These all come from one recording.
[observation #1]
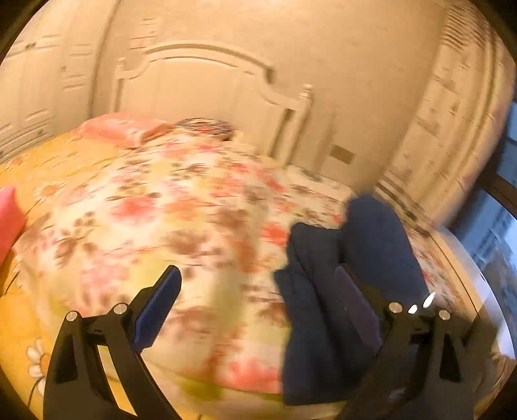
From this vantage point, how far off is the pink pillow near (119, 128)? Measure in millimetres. 909
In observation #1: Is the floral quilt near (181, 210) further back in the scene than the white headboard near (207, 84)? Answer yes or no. No.
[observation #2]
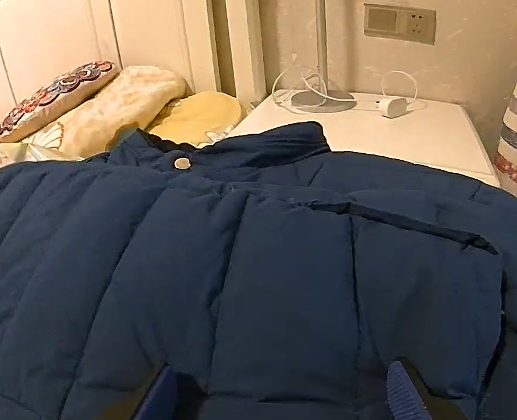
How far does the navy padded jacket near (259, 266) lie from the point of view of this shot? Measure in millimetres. 130
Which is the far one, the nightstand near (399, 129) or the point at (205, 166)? nightstand near (399, 129)
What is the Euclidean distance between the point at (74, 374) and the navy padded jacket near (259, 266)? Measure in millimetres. 79
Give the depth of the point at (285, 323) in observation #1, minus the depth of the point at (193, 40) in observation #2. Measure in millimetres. -666
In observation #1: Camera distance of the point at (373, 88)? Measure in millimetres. 971
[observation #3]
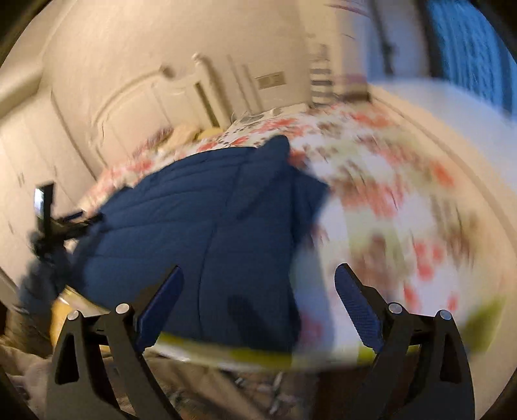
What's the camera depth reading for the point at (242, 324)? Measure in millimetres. 141
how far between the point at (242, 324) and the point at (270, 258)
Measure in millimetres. 65
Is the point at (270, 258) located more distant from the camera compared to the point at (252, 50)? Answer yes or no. No.
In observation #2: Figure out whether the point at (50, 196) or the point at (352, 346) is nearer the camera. point at (352, 346)
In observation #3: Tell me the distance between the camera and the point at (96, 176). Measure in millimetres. 1784
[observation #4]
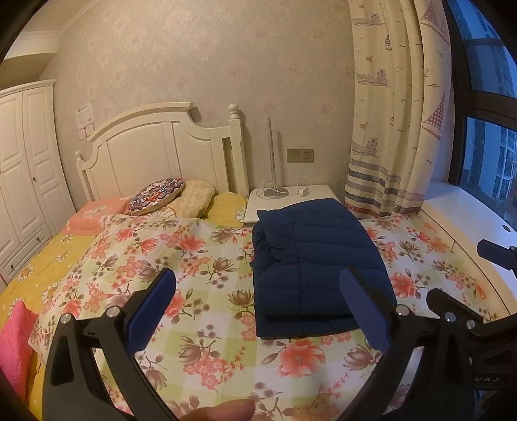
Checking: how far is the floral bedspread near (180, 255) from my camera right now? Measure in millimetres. 511
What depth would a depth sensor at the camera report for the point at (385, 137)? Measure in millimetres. 773
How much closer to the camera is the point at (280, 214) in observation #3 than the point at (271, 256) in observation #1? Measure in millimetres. 134
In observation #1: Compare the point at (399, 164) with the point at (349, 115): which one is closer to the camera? point at (399, 164)
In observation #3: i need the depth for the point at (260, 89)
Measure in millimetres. 1097
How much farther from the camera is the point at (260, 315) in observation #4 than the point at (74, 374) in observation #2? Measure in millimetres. 191
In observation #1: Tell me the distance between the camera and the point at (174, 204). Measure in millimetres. 308
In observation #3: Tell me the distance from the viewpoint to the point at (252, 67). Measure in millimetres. 997
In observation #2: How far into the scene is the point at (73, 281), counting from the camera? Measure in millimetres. 136
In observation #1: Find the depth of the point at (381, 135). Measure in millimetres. 1128
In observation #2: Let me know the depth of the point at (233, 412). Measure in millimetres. 94
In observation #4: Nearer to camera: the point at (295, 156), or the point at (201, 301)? point at (201, 301)
